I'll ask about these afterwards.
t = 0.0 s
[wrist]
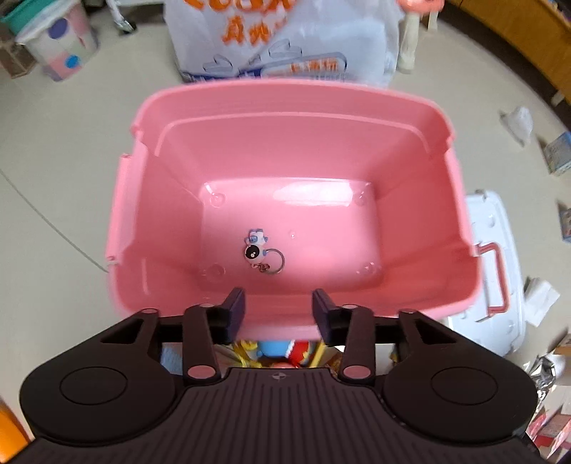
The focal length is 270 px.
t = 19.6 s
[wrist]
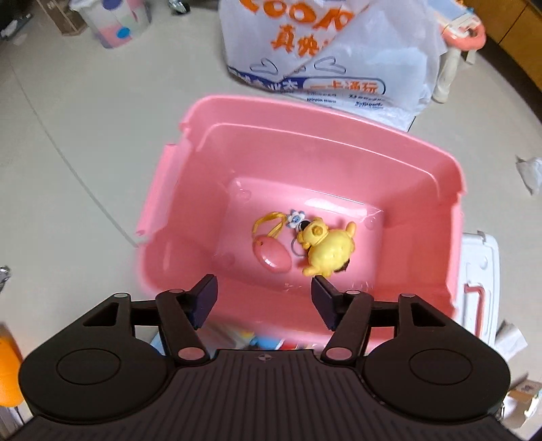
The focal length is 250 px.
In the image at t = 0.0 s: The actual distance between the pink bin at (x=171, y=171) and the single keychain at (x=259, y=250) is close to 133 millimeters.
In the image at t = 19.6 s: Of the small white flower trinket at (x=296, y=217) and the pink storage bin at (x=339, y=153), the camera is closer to the pink storage bin.
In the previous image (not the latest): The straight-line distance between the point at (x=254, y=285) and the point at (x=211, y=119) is 184 millimeters.
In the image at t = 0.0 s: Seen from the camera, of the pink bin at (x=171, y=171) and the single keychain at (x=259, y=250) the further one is the single keychain.
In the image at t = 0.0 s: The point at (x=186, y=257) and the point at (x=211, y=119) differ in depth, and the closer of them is the point at (x=211, y=119).
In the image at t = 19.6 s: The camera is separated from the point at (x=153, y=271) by 183 millimeters.
